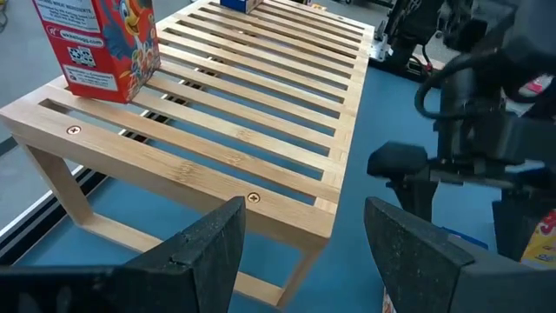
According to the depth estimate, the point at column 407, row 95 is 0.65 metres from the camera.
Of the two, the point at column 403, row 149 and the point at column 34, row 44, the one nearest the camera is the point at column 403, row 149.
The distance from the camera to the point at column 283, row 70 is 0.30 metres.
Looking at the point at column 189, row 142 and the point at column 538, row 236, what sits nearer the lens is the point at column 189, row 142.
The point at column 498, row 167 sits 0.25 metres from the camera.
